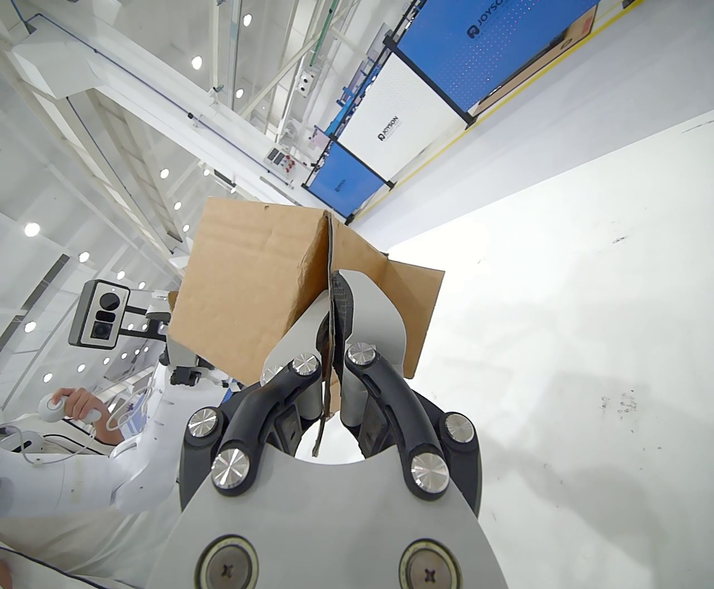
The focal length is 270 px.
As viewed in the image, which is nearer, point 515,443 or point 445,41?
point 515,443

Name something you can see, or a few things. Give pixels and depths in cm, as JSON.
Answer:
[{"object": "carton", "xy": [250, 278], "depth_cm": 12.7}]

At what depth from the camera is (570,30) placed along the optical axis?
5.776 ft

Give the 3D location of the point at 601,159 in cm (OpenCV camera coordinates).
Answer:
(33.5, -17.3, 31.0)

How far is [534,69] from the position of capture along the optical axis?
198.4 cm

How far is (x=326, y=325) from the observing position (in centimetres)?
11.2

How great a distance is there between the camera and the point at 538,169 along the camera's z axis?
141.0 cm

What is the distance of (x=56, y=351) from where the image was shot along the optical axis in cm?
452.6

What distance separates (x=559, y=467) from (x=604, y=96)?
6.456 feet

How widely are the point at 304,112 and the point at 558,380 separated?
594.0cm

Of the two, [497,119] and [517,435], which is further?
[497,119]

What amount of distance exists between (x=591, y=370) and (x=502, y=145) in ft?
7.361

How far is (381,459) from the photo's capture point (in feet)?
0.209

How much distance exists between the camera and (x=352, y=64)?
4.142m

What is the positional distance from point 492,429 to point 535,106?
7.893 feet

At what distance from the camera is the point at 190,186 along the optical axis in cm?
542.0

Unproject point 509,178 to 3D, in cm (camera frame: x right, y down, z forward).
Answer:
(105.4, -71.9, 160.7)

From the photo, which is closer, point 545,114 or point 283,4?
point 545,114
